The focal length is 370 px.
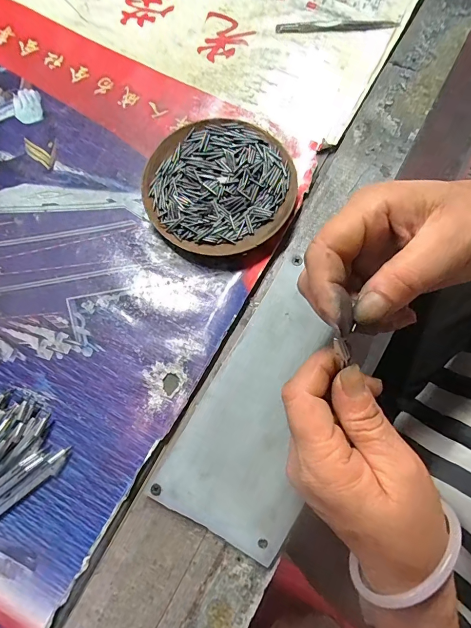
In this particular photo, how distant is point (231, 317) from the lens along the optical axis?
0.277 metres

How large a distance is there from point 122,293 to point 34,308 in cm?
6.9

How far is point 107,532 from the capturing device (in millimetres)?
249

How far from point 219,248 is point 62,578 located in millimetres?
247

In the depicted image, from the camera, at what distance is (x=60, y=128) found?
324mm

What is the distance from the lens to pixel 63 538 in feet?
0.819

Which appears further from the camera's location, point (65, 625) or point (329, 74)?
point (329, 74)

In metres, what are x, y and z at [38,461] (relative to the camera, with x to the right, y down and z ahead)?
(-0.135, 0.101, 0.255)

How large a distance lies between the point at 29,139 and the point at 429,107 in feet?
1.126

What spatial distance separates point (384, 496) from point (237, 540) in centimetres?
11.4

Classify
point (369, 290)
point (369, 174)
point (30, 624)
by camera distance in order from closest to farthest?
point (369, 290) < point (30, 624) < point (369, 174)

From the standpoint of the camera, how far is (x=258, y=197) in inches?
11.50

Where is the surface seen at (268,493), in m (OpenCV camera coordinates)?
(0.022, 0.120, 0.247)

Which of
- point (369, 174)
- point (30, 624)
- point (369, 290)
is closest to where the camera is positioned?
point (369, 290)

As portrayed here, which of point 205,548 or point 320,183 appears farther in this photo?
point 320,183

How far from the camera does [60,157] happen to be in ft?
1.044

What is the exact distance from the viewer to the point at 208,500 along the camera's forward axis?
0.808ft

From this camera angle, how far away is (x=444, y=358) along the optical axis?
13.65 inches

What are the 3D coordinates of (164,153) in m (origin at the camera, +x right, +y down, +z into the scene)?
(-0.058, -0.130, 0.301)

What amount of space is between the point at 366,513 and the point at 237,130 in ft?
0.921

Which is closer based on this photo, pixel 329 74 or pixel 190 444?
pixel 190 444

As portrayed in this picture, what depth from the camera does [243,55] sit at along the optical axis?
33.4cm

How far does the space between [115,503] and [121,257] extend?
0.590 feet
